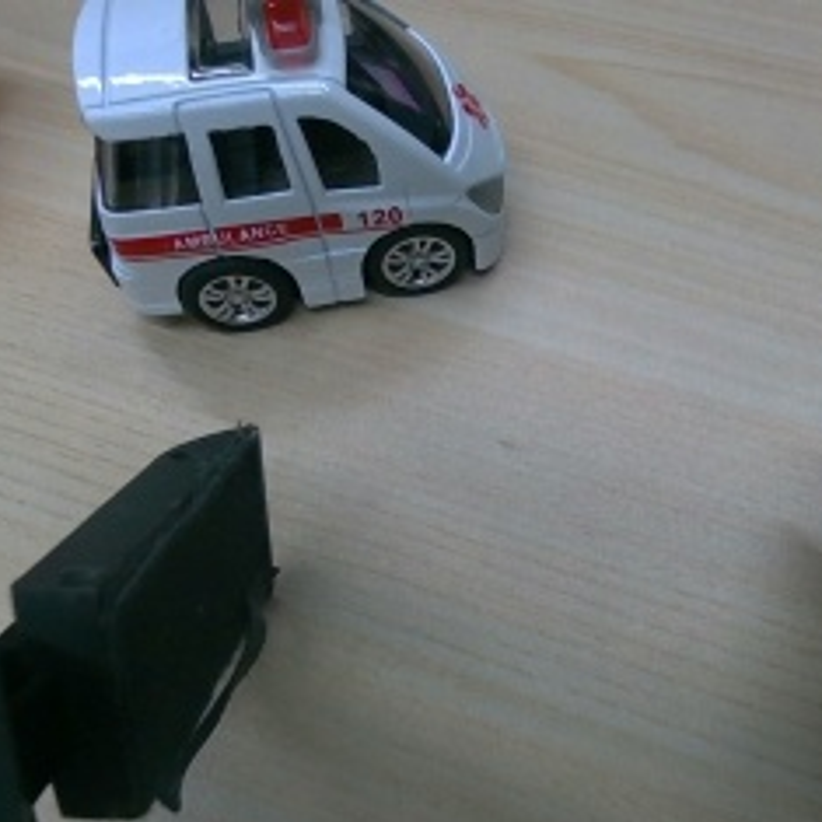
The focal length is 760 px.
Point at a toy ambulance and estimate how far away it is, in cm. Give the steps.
Position in the image: (302, 155)
Opposite edges: (96, 166), (505, 166)
Size in the image = 505 - 96 = 409 px
Physical size ≈ 5.7 cm
Depth = focal length · physical size / size in the image = 760 · 5.7 / 409 = 10.6 cm
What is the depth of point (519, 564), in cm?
10.4
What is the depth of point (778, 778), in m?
0.091
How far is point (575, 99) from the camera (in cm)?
15.1
